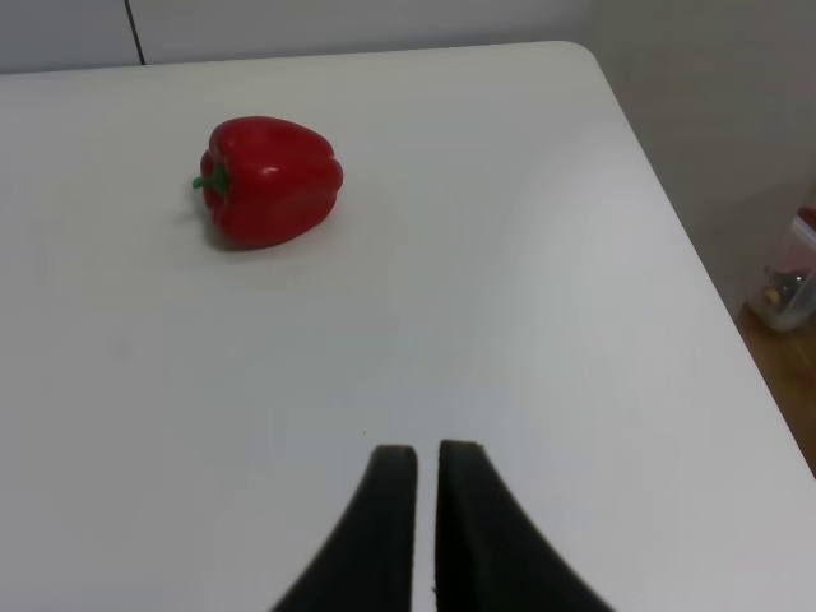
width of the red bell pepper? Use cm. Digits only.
9.0
